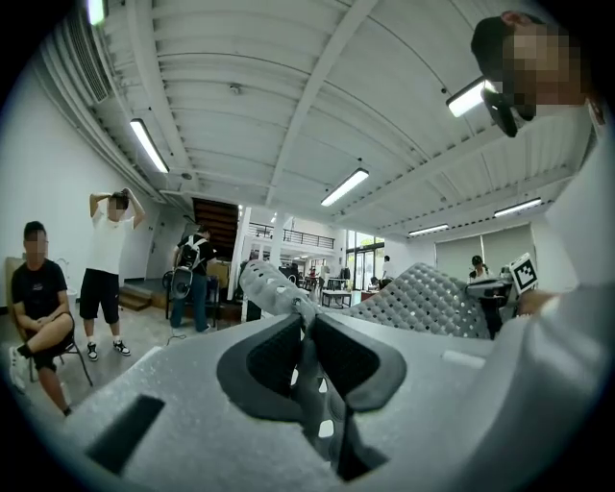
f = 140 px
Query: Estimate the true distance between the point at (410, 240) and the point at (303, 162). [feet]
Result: 15.5ft
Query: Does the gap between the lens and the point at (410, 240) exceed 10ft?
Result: yes
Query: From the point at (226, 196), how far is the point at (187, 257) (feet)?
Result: 5.2ft
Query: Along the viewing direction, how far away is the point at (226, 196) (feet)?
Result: 9.2ft
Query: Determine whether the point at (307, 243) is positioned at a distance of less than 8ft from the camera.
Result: no
